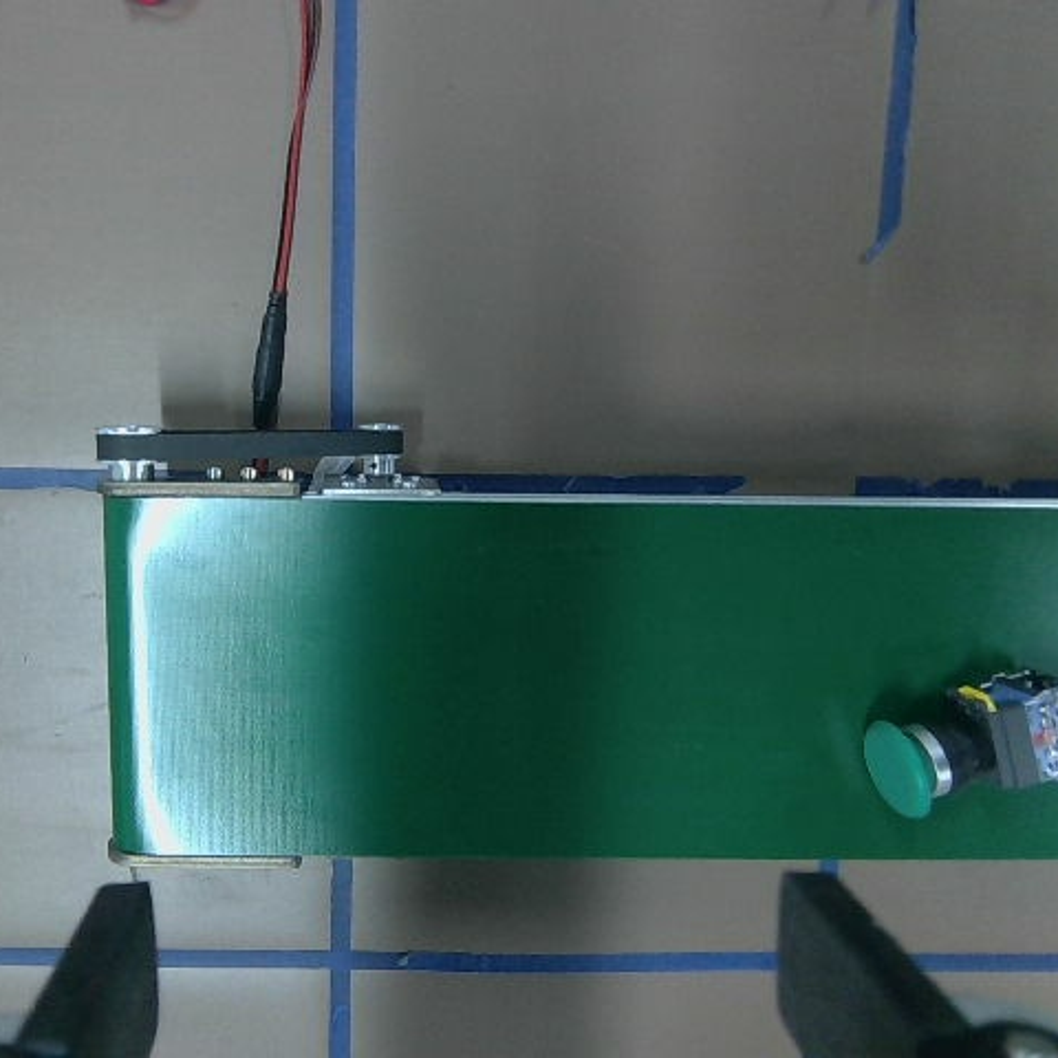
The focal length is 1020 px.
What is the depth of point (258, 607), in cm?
40.8
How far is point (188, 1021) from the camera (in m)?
0.514
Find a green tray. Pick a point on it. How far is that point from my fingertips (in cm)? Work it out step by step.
Where the fingertips would meet: at (457, 899), depth: about 16.0 cm
Green tray: at (351, 677), depth: about 41.2 cm
Ahead = object depth - fingertip depth = 41.2 - 16.0 = 25.2 cm
Right of the fingertips: about -2.3 cm
Down from the fingertips: about 0.1 cm
Total distance = sqrt(ahead^2 + right^2 + down^2) = sqrt(25.2^2 + (-2.3)^2 + 0.1^2) = 25.3 cm
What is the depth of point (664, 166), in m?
0.452
